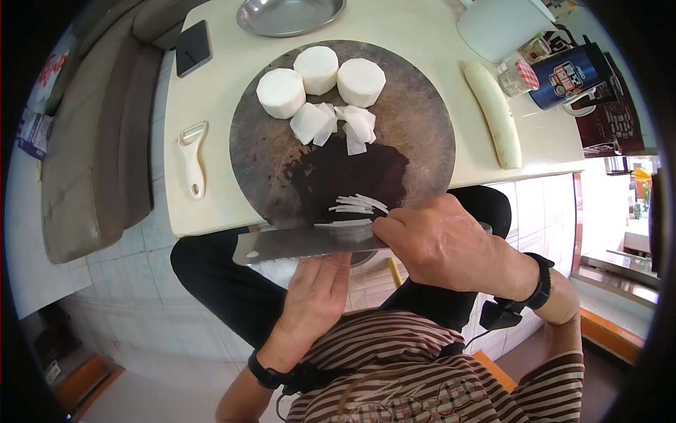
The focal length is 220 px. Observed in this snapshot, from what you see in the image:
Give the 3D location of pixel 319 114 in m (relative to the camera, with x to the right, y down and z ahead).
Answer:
(-0.020, -0.129, 0.236)

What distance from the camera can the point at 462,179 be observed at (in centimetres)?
31.9

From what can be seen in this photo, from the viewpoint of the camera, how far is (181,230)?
29.1cm

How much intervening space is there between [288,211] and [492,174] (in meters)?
0.361

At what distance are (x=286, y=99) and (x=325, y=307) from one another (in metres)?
0.231

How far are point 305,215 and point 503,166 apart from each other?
0.351 m

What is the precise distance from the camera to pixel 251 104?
0.805 ft

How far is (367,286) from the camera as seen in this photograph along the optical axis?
0.805 metres

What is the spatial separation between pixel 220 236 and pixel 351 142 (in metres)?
0.257

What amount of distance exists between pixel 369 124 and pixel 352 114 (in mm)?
24

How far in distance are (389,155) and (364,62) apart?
125 mm

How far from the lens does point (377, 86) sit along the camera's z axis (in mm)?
213

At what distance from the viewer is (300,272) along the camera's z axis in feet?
0.784

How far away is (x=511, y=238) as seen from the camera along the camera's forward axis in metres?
0.849

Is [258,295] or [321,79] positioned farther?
[258,295]

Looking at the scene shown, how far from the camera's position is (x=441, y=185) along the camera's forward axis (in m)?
0.269

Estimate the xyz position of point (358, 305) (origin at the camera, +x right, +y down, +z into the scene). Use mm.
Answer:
(86, 324, 811)

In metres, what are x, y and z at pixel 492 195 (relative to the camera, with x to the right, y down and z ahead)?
(0.281, -0.049, 0.315)

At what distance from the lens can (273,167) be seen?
0.255m
